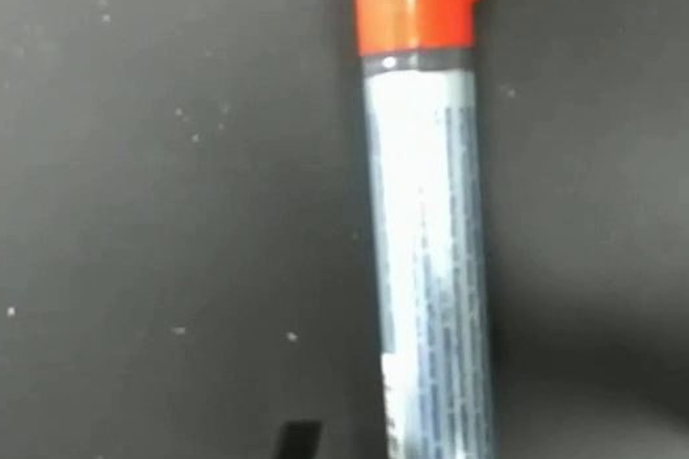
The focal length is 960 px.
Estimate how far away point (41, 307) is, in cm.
17.1
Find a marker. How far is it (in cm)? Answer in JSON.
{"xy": [425, 261], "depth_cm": 16.1}
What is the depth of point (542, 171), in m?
0.172
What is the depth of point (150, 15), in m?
0.161
